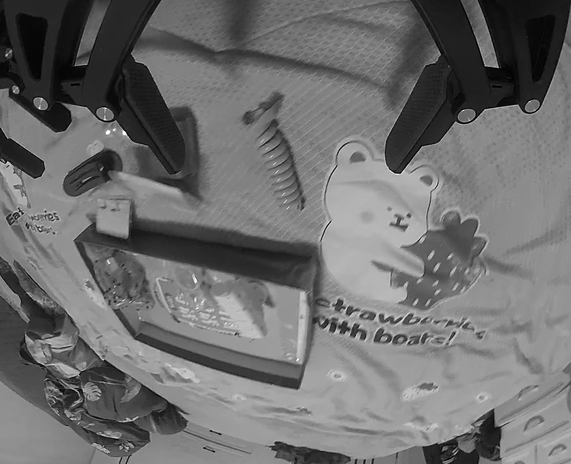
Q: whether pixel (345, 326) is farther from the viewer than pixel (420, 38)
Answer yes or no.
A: yes
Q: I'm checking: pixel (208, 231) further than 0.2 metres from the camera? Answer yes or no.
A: yes
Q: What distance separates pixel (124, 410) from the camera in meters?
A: 0.831 metres
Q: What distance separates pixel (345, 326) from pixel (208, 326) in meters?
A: 0.188 metres
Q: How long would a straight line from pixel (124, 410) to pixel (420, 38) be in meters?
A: 1.435 metres
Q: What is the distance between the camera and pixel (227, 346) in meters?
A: 0.372 metres
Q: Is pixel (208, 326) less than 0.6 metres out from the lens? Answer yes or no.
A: yes
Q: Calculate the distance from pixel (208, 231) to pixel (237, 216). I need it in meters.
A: 0.040 metres
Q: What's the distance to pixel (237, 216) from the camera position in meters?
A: 0.218 metres
